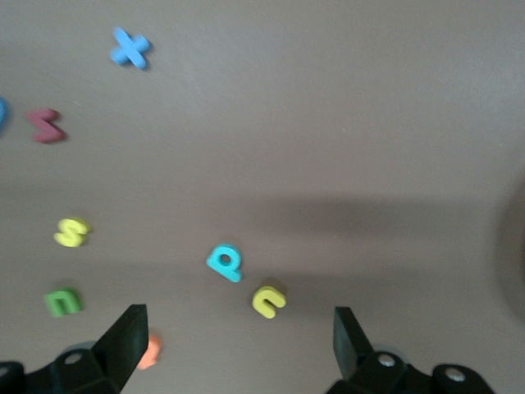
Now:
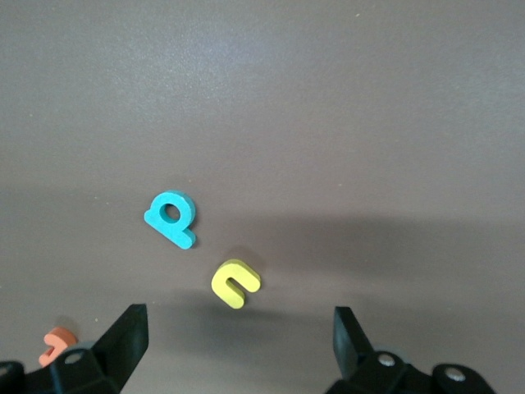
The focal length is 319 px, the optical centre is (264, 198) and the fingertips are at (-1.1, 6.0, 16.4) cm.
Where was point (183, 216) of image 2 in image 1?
[233, 261]
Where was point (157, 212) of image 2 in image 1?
[216, 259]
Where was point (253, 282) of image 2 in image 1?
[281, 301]
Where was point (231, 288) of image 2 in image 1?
[266, 305]
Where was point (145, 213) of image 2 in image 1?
[207, 260]
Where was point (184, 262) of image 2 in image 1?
[234, 291]
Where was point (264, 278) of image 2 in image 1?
[288, 298]
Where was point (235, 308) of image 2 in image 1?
[269, 318]
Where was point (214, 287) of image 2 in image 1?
[254, 306]
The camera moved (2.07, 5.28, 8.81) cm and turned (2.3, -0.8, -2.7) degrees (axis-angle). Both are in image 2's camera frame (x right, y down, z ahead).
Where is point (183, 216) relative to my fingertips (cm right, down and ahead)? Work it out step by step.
Match in image 1: (233, 261)
Lens distortion: small
With the camera's turn undone = (233, 261) rotated by (-2.3, 0.8, 2.7) degrees = (234, 273)
Parallax in y = 273 - 216 = 57 px
Pixels from centre = 273 - 198 = 75 px
Depth = (focal length * move down - pixels from centre * move ahead) / parallax = (319 * 5.28 - 75 * 8.81) / 57 = (1684.32 - 660.75) / 57 = 1023.57 / 57 = 18.0 cm
Right of the camera = (x - centre x) * depth / focal length = (183 - 264) * 18.0 / 319 = -4.6 cm
Down from the camera = (y - centre y) * depth / focal length = (216 - 198) * 18.0 / 319 = 1.0 cm
From the fingertips = (right, down, depth) - fingertips = (-4.6, 1.0, 18.0) - (-1.1, 6.0, 16.4) = (-3.5, -5.0, 1.6) cm
Would closing now pinch that exact spot? no
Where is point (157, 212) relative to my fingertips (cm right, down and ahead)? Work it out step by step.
Match in image 1: (216, 259)
Lens distortion: small
With the camera's turn undone = (216, 259) rotated by (-2.3, 0.8, 2.7) degrees = (217, 270)
Parallax in x = 217 - 157 = 60 px
Pixels from centre = 217 - 264 = -47 px
Depth = (focal length * move right - pixels from centre * move ahead) / parallax = (319 * 2.07 - (-47) * 8.81) / 60 = (660.33 - (-414.07)) / 60 = 1074.4 / 60 = 17.9 cm
Right of the camera = (x - centre x) * depth / focal length = (157 - 264) * 17.9 / 319 = -6.0 cm
Down from the camera = (y - centre y) * depth / focal length = (212 - 198) * 17.9 / 319 = 0.8 cm
From the fingertips = (right, down, depth) - fingertips = (-6.0, 0.8, 17.9) - (-1.1, 6.0, 16.4) = (-4.9, -5.2, 1.5) cm
Would closing now pinch that exact spot? no
